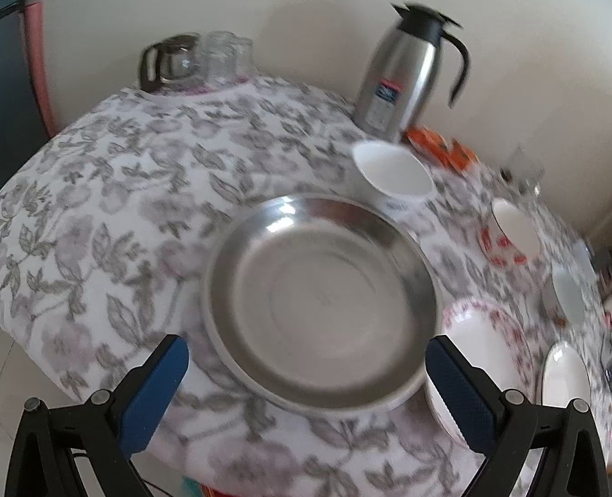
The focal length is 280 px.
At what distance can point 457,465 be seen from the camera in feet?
0.628

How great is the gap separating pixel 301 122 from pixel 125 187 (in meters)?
0.314

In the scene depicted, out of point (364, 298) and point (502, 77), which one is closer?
point (364, 298)

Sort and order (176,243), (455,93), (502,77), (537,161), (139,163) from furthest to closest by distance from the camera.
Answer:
(537,161)
(502,77)
(455,93)
(139,163)
(176,243)

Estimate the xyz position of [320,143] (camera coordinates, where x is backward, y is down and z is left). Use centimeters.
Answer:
(-43.7, -17.2, -2.3)

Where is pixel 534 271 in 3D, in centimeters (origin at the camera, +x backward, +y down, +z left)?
(-38.4, 3.8, -41.7)

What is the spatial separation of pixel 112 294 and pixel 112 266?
3.3cm

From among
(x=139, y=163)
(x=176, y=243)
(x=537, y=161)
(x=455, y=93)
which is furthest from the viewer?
(x=537, y=161)

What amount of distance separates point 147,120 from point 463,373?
53.5cm

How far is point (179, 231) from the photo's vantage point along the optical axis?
0.948 ft

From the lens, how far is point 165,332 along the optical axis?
22.5 cm

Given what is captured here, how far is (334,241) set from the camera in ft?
1.061

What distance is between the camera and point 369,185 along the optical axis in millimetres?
307

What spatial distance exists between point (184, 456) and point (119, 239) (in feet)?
0.766

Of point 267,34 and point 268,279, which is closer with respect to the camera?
point 268,279

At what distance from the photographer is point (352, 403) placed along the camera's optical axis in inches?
8.13

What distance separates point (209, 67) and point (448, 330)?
58.5cm

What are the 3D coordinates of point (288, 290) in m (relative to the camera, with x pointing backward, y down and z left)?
(-0.278, 0.042, 0.017)

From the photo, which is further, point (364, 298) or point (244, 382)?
point (364, 298)

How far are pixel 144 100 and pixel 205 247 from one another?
1.329 ft

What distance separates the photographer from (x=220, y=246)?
9.96 inches

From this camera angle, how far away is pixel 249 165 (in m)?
0.366

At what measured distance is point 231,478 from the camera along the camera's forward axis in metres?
0.162
